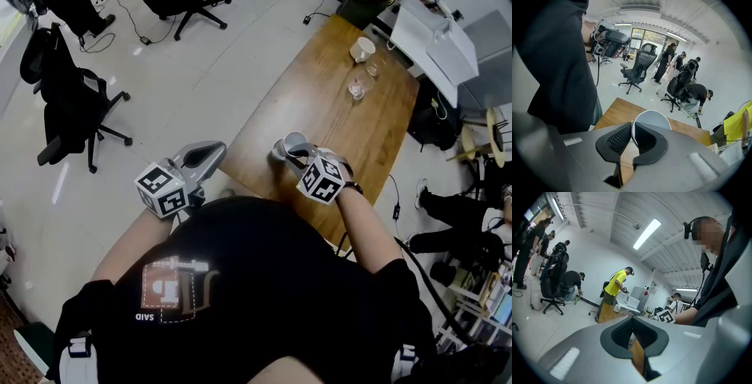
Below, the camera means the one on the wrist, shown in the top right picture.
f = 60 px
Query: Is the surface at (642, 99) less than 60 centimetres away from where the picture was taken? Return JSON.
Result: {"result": false}
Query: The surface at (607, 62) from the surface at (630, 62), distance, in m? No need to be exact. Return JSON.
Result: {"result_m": 1.55}
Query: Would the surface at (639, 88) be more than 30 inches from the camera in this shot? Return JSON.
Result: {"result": true}
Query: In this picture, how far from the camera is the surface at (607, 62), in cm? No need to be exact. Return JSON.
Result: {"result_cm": 297}
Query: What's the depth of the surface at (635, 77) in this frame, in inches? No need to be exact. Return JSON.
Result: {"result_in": 45}
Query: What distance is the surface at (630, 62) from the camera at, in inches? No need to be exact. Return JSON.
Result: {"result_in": 143}
